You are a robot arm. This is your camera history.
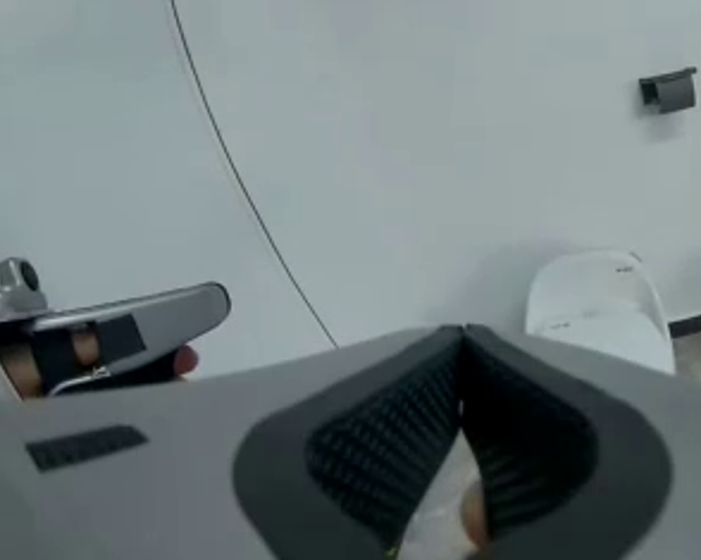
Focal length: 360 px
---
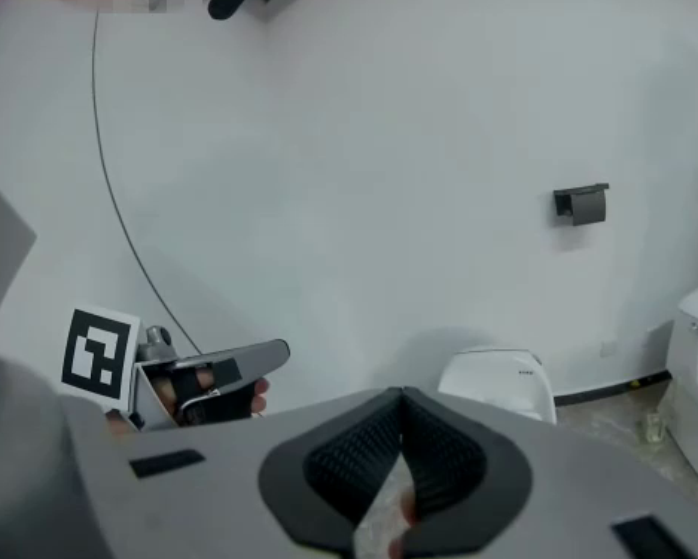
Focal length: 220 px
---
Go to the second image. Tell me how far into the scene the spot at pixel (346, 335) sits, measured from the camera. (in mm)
1159 mm.

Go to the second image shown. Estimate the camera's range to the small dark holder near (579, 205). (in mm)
464 mm.

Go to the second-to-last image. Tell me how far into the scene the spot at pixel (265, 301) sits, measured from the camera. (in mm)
845 mm.

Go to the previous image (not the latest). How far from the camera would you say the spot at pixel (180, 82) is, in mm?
654 mm.

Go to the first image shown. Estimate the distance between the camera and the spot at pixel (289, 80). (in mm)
939 mm.

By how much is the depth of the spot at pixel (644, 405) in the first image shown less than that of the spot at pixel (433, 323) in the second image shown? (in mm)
890 mm.

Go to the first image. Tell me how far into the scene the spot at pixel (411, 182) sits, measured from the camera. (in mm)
1336 mm.

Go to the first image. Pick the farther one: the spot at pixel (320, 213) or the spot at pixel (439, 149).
The spot at pixel (439, 149).

